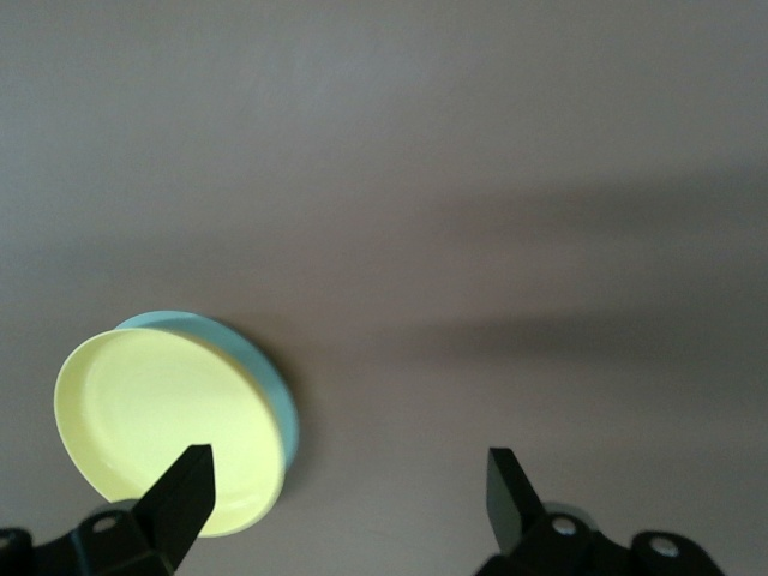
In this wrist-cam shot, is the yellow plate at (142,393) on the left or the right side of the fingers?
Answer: left
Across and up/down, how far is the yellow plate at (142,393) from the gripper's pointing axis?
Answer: left by 18.1 cm, down by 4.5 cm
